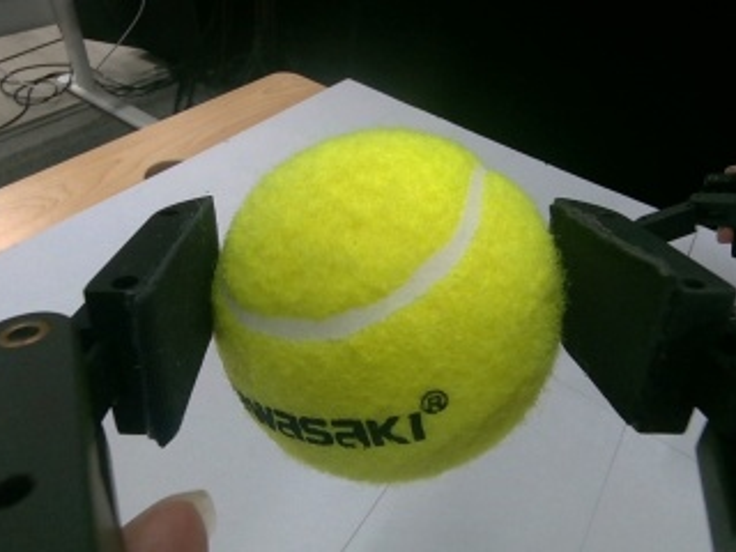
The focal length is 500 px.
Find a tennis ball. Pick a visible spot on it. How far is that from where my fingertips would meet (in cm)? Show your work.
Where the fingertips would meet: pixel (371, 254), depth ~ 10.8 cm
Tennis ball: pixel (387, 279), depth ~ 6.5 cm
Forward = object depth - fingertip depth = 6.5 - 10.8 = -4.3 cm
Right of the fingertips ~ 0.0 cm
Down from the fingertips ~ 0.5 cm
Straight-line distance = sqrt(forward**2 + right**2 + down**2) = sqrt((-4.3)**2 + 0.0**2 + 0.5**2) = 4.3 cm
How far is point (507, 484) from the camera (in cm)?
26.3
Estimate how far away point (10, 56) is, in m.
2.05
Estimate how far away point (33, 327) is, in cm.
7.3
